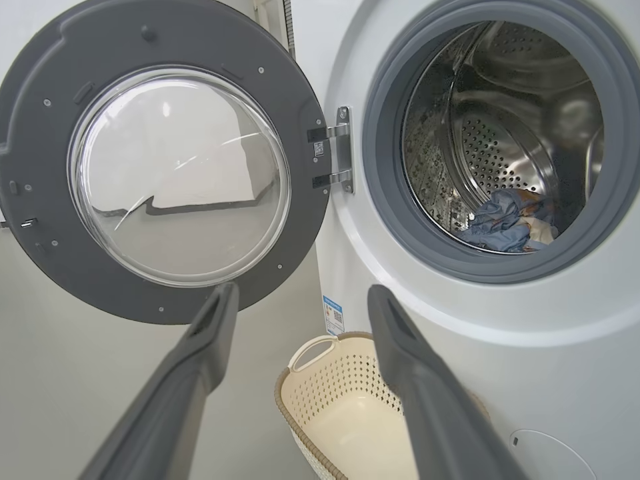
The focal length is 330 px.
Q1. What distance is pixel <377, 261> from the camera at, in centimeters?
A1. 55.7 cm

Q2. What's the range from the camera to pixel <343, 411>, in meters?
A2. 0.595 m

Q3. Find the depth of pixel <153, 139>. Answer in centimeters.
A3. 36.2 cm

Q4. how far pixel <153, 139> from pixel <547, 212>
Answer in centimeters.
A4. 59.7 cm

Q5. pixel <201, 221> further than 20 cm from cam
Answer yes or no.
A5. yes

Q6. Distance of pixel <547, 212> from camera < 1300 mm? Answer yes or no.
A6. yes

